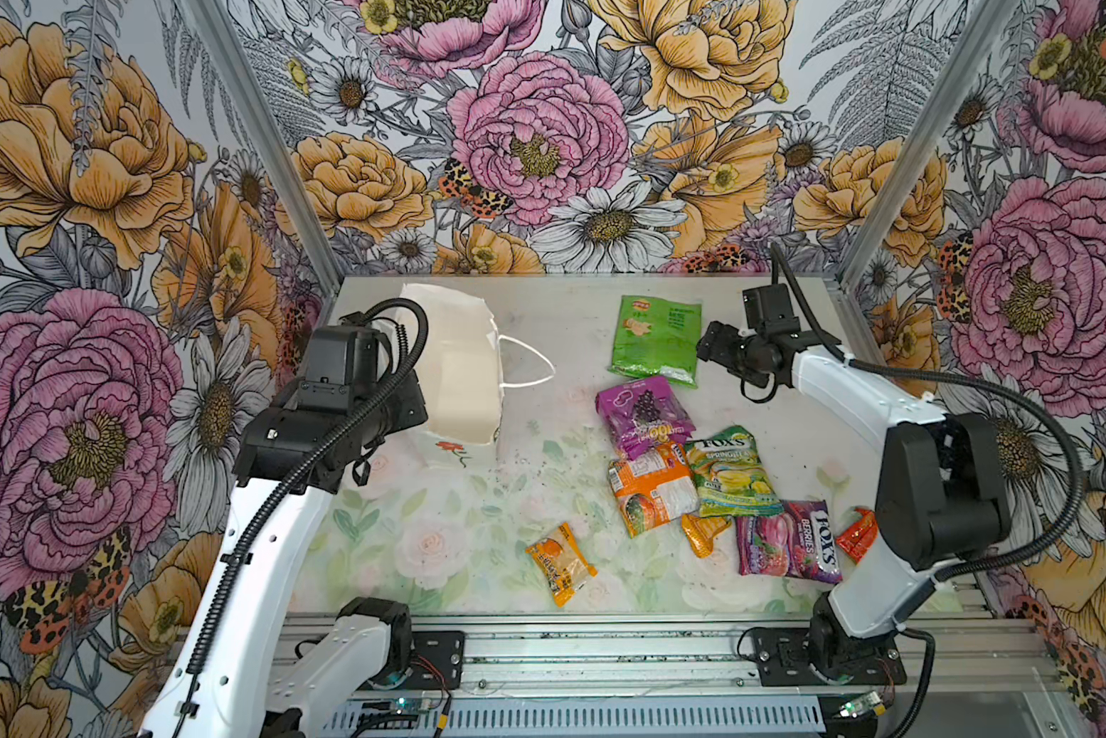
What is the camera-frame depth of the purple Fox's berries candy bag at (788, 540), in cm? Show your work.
Opposite edges: (788, 503), (788, 576)
True size: about 10.8 cm
Size in pixels = 576 - 503 = 73 px
Focal length: about 540 px
Distance = focal length * true size / size in pixels = 540 * 10.8 / 73 = 79.9 cm
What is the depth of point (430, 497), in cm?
90.2
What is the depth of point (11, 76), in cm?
54.0
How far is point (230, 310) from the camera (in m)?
0.89
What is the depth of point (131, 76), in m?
0.69
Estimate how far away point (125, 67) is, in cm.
67.9
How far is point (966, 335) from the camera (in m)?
0.92
